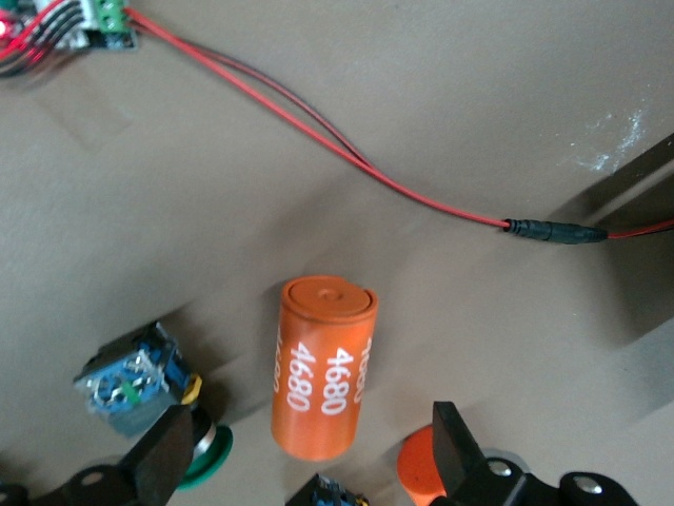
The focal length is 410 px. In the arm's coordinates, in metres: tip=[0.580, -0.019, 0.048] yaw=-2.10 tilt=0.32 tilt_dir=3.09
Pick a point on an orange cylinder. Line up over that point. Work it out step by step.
Orange cylinder: at (322, 369)
Where the gripper would land: (311, 387)
Error right in the image ≈ 0.005 m
Error up in the image ≈ 0.009 m
Image right, in the arm's axes = (cos(yaw), sin(yaw)) = (cos(-2.10), sin(-2.10)) = (-0.505, -0.863)
Image up, in the arm's axes = (-sin(yaw), cos(yaw)) = (0.863, -0.505)
Move = error right × image right + error up × image up = 0.005 × (-0.505, -0.863) + 0.009 × (0.863, -0.505) = (0.005, -0.009) m
Target = tip + move = (0.580, -0.019) + (0.005, -0.009) = (0.585, -0.028) m
Distance to move = √(0.005² + (-0.009)²) = 0.010 m
Already lined up (within 0.02 m)? 0.010 < 0.02, so yes
